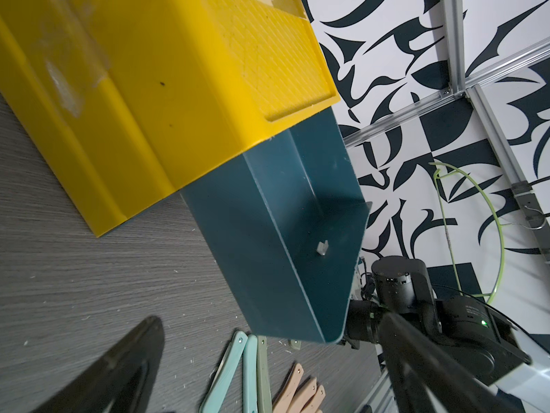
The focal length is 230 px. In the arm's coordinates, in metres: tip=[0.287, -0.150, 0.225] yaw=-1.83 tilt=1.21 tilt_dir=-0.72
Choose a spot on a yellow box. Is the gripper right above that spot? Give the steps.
Yellow box: at (143, 89)
Where the gripper would land: (94, 337)
Offset right in the image: about -0.064 m, ignoring height (the point only appears right of the landing spot because of the viewpoint)
Offset up in the image: about 0.106 m
Image right, in the arm's axes = (cos(yaw), sin(yaw)) = (cos(-1.83), sin(-1.83)) = (-0.256, -0.967)
Image up, in the arm's axes = (-sin(yaw), cos(yaw)) = (0.967, -0.256)
Move = offset right * image right + offset up * image up = -0.064 * (-0.256, -0.967) + 0.106 * (0.967, -0.256) = (0.119, 0.035) m
Target = tip + move = (0.287, -0.150) + (0.119, 0.035) = (0.406, -0.115) m
Distance to move = sqrt(0.119^2 + 0.035^2) = 0.124 m
Lined up (within 0.02 m)? 0.124 >= 0.02, so no
